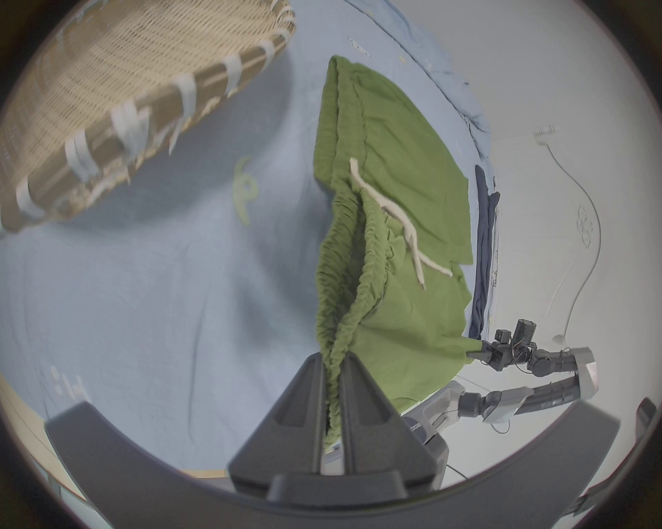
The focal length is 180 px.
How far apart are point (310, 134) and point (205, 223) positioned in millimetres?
123

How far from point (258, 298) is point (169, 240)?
0.248 ft

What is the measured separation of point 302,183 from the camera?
0.479ft

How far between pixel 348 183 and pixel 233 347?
0.160 meters

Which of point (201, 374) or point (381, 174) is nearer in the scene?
point (201, 374)

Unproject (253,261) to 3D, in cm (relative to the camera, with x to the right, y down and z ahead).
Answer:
(-5.9, -0.2, 12.7)

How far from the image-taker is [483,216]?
51.2cm

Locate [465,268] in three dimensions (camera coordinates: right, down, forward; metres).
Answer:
(0.357, 0.012, 0.410)

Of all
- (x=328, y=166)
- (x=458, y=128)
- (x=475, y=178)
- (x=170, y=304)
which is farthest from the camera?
(x=475, y=178)

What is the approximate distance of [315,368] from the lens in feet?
0.247

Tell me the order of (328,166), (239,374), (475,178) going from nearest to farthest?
(239,374) < (328,166) < (475,178)

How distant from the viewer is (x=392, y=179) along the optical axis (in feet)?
0.587

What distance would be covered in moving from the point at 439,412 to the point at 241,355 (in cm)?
54.6

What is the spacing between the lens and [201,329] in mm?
105

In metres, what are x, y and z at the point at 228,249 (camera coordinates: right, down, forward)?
(-0.074, -0.010, 0.116)

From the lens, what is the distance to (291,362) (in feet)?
0.479

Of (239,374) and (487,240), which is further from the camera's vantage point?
(487,240)

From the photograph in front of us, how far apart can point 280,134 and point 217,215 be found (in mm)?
88

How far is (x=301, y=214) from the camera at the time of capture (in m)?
0.147

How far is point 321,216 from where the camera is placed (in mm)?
159

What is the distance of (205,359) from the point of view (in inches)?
4.15

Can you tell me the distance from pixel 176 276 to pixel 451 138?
2.103 feet

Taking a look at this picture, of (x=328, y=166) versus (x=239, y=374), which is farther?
(x=328, y=166)
